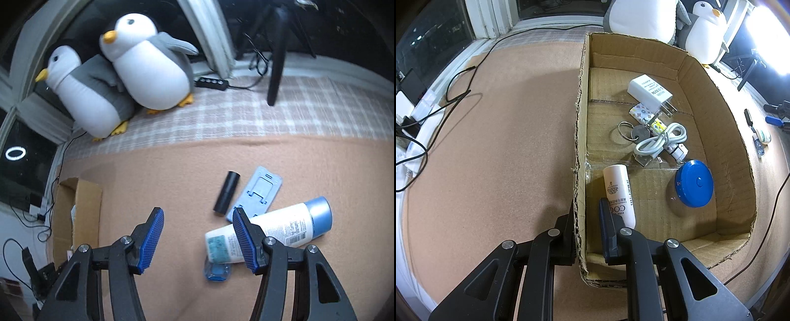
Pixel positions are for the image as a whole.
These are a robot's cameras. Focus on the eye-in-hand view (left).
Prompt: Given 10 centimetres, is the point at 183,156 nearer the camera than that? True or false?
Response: false

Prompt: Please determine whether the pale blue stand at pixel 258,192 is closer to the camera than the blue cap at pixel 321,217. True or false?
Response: false

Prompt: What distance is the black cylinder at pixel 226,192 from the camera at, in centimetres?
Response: Looks like 17.7 centimetres.

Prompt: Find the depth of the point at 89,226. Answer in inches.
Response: Around 8.8 inches.

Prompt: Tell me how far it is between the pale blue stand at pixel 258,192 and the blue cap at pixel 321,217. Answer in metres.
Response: Looks like 0.082 metres.

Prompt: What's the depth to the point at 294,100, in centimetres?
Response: Maybe 19.7 centimetres.

